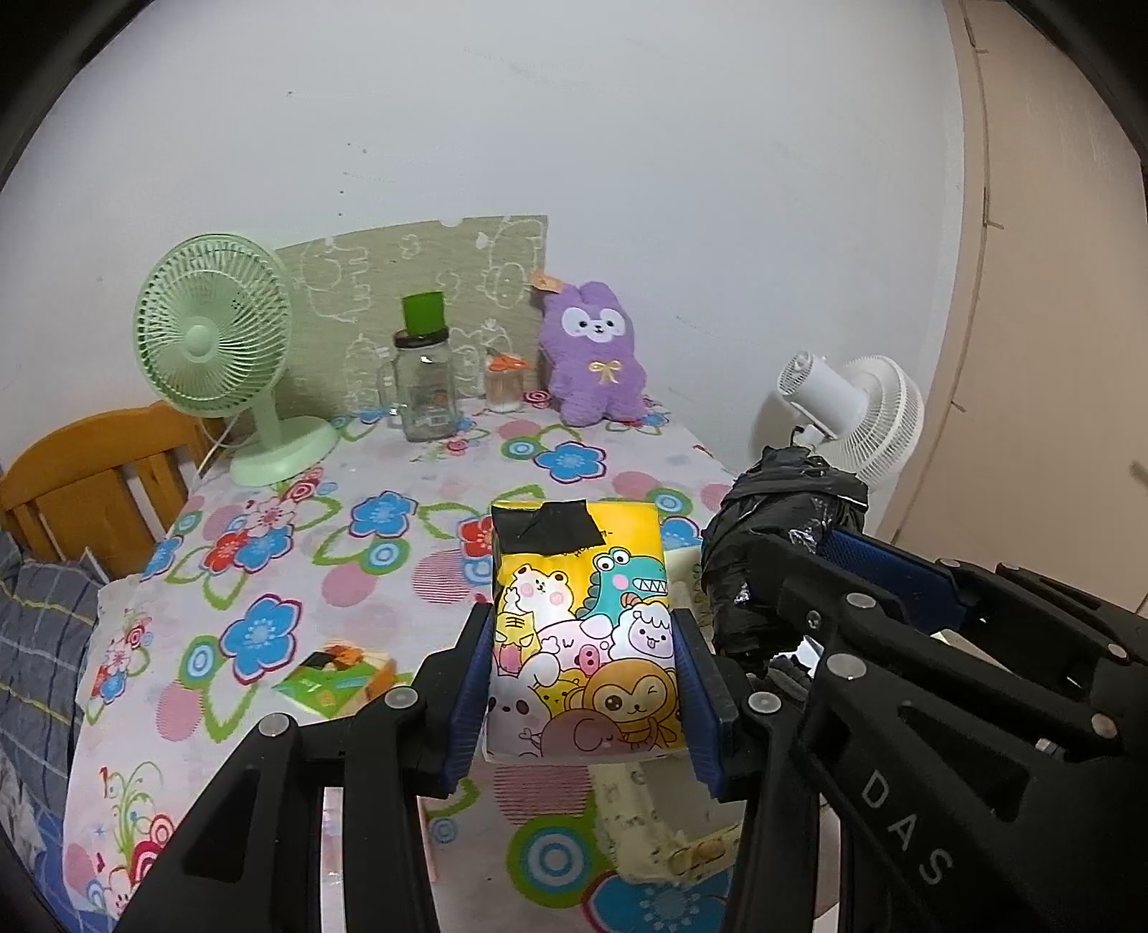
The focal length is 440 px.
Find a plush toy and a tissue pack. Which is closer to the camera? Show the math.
Plush toy: at (596, 359), depth ≈ 56.1 cm
Tissue pack: at (585, 646), depth ≈ 10.1 cm
Compare the depths: 10.1 < 56.1
Answer: tissue pack
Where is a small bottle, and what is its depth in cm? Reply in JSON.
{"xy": [504, 385], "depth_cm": 58.5}
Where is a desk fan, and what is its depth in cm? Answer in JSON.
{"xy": [216, 338], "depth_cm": 31.3}
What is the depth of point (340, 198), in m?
0.440
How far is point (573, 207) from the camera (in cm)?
54.5
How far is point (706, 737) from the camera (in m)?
0.073
